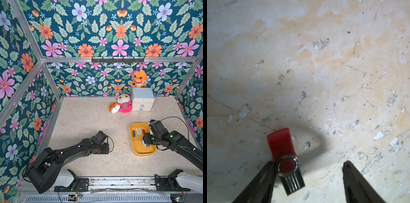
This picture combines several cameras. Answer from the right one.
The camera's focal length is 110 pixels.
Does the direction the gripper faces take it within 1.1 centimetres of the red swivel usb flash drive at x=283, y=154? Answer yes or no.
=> No.
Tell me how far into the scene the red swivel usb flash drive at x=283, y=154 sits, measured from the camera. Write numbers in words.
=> Nine centimetres.
